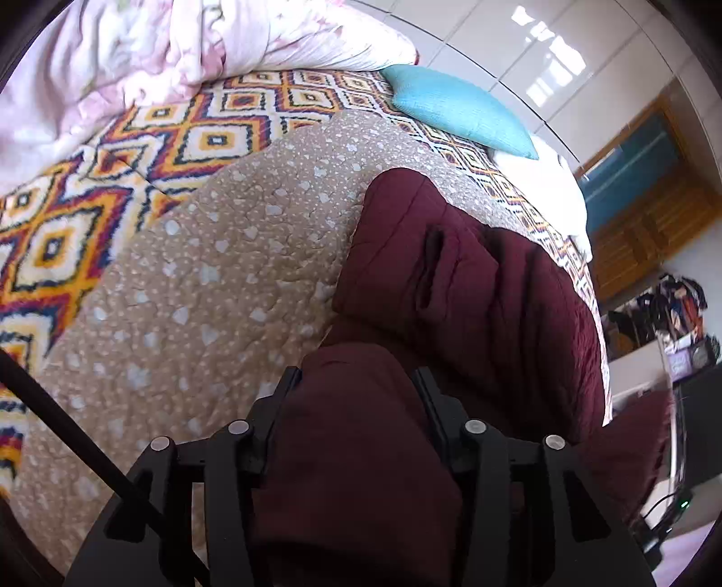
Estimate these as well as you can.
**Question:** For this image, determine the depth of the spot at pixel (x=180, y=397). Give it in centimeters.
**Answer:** Estimated at 14.2 centimeters.

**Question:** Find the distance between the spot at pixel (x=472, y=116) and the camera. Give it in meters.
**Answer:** 0.508 meters or so.

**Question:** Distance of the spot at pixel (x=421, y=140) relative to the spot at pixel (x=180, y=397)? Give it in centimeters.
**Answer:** That's roughly 58.1 centimeters.

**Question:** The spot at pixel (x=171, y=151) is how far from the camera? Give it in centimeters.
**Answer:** Estimated at 22.0 centimeters.

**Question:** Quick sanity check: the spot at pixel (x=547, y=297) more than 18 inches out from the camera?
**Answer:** No.

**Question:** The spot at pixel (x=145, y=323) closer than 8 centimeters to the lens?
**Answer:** No.

